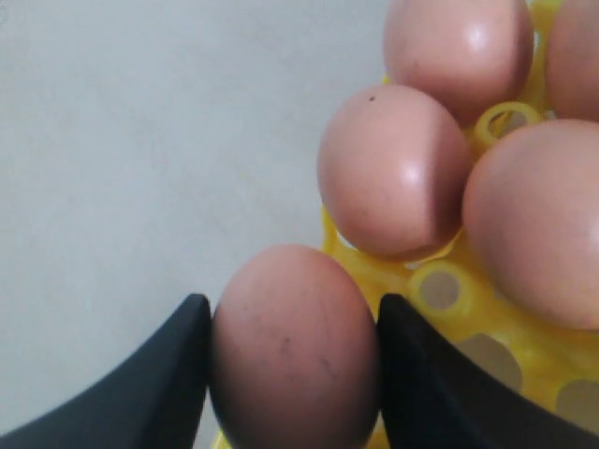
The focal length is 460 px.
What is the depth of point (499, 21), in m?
0.126
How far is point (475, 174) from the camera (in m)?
0.111
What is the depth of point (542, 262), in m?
0.093
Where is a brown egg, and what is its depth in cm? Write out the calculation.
Position in the image: (296, 376)
Endpoints: (211, 347), (377, 347)
Span in pixels = 377 - 211 = 166 px
True span ≈ 3.7 cm
Depth = focal length · true span / span in pixels = 460 · 3.7 / 166 = 10.3 cm
